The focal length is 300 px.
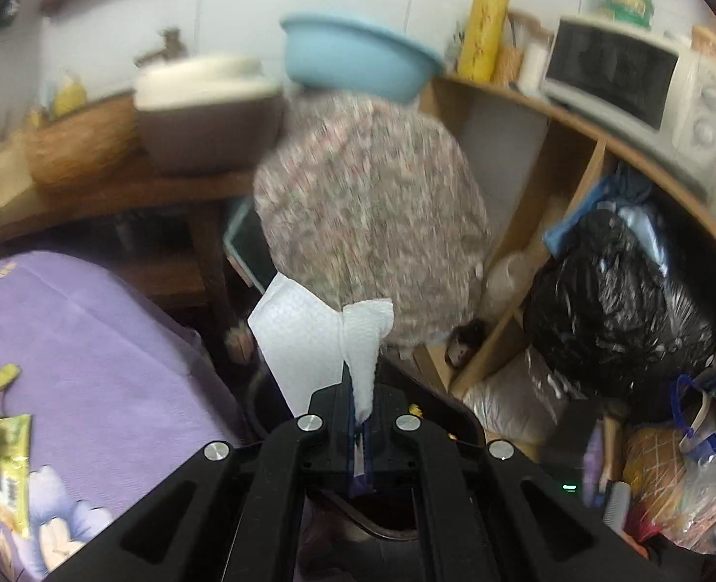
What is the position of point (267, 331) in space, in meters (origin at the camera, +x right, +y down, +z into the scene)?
(-0.043, 0.019, 0.136)

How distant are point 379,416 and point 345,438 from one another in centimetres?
1.5

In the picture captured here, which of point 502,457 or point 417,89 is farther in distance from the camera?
point 417,89

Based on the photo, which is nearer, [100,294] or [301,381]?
[301,381]

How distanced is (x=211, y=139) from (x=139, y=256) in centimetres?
46.9

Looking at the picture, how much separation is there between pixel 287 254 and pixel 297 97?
0.332m

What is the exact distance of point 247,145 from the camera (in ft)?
1.278

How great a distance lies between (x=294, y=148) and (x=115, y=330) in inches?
14.47

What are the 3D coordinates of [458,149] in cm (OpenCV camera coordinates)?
(18.9, -26.6, 50.0)

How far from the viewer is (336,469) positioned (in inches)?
2.64

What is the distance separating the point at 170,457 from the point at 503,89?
77.4 cm

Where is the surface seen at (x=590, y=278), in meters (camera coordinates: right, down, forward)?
(0.328, -0.017, 0.330)

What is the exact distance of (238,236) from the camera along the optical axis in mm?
502

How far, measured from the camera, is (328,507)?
27.0 cm

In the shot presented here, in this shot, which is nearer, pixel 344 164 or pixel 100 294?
pixel 100 294

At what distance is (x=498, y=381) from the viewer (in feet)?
2.458

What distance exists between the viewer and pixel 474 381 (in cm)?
79.2

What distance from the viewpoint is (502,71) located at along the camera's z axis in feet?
1.832

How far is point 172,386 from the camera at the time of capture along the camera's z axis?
16.7cm

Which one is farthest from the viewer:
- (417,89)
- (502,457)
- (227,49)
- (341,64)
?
(227,49)

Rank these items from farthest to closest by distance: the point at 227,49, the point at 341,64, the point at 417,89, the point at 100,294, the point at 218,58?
the point at 227,49, the point at 417,89, the point at 341,64, the point at 218,58, the point at 100,294

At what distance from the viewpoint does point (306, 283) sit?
568mm

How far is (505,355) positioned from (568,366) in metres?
0.329
